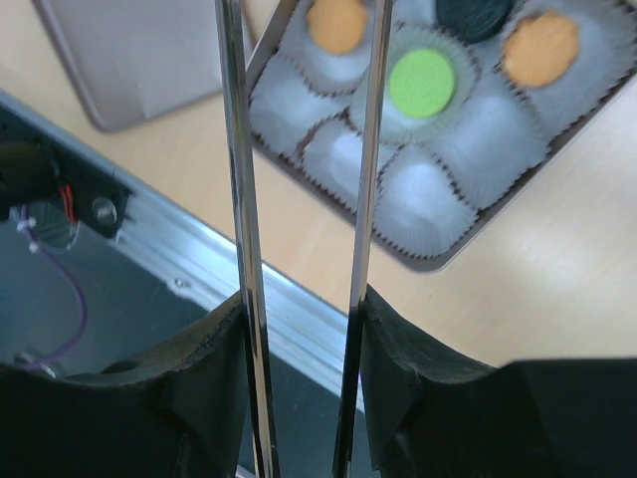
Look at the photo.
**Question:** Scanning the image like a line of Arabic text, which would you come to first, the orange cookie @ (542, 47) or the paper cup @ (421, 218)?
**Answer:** the orange cookie

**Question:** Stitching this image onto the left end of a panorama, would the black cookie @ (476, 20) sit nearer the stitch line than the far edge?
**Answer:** yes

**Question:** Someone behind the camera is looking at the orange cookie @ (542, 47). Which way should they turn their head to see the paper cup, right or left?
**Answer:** left

